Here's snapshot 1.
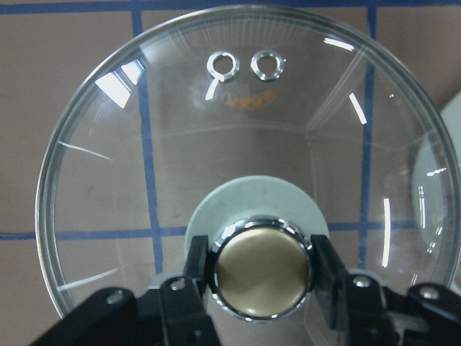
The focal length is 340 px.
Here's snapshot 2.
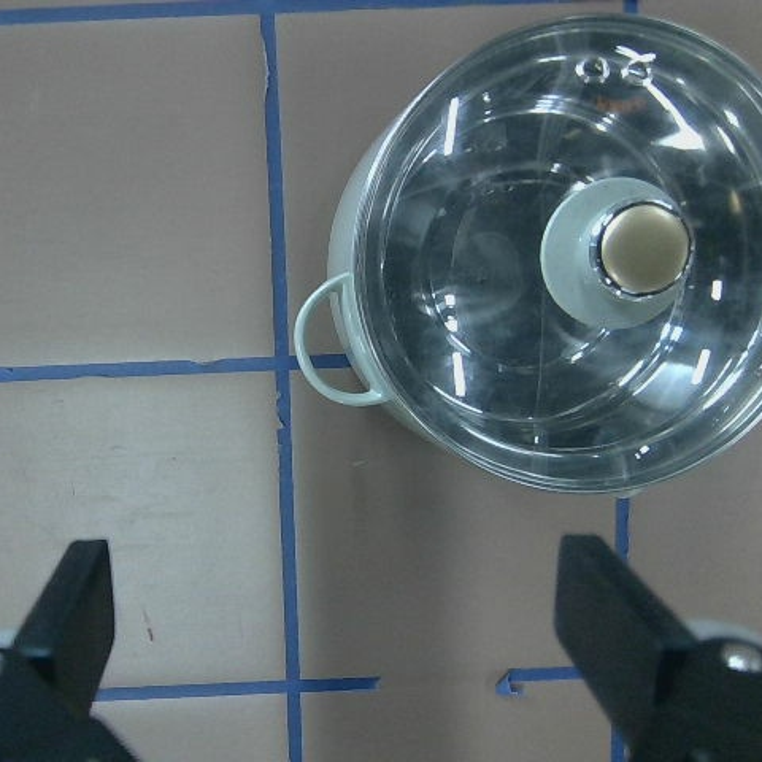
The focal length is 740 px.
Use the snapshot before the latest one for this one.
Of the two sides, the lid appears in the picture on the left.
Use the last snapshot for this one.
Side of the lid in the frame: right.
